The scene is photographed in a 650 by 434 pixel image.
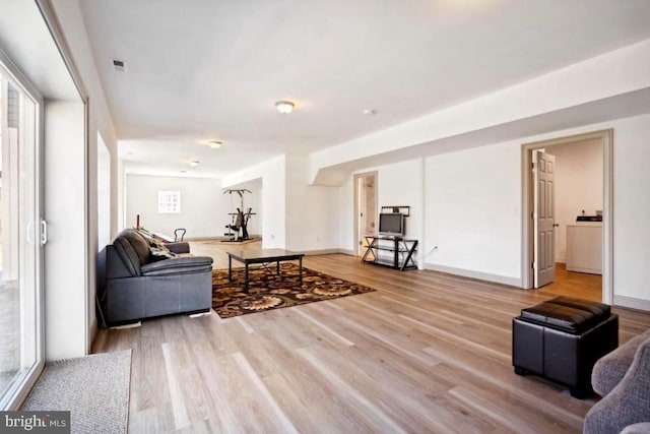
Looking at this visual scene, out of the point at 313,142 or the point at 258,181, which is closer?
the point at 313,142

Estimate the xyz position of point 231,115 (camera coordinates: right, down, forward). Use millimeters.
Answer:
(-1418, -1533, 4785)

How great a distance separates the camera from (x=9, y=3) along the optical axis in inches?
52.4

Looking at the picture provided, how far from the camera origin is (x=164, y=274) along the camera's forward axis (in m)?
3.30

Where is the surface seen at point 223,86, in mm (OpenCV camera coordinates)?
(-1184, -1523, 3715)

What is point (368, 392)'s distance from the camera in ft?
6.47

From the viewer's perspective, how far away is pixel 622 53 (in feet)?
9.28

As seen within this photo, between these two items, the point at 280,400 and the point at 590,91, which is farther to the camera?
the point at 590,91

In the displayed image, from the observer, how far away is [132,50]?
113 inches

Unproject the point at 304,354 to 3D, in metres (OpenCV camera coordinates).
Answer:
(-0.17, 1.09, 2.52)

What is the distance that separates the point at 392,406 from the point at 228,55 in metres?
3.12

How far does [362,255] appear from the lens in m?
8.09

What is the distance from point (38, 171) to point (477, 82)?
4.07m

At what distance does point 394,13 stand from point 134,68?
8.59 feet

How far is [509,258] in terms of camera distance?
16.0 ft

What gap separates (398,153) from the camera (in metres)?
5.75

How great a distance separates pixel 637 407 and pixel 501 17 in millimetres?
2493

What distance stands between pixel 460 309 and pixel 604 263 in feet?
6.58

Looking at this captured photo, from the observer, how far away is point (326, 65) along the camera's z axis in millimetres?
3154

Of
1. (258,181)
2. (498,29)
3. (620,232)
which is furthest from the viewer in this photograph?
(258,181)

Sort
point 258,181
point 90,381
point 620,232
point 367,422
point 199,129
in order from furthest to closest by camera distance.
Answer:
point 258,181 → point 199,129 → point 620,232 → point 90,381 → point 367,422

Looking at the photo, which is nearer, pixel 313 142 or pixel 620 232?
pixel 620 232

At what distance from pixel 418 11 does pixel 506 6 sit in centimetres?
60
